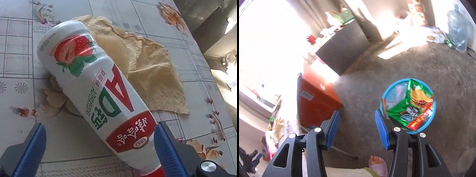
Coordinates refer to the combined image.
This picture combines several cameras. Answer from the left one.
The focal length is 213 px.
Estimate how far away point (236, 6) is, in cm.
110.6
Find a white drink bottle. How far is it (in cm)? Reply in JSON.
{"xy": [96, 92], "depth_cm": 19.6}
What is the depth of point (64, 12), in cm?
32.0
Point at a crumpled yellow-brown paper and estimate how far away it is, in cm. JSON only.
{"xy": [152, 68], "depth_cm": 29.5}
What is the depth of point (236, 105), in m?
1.240
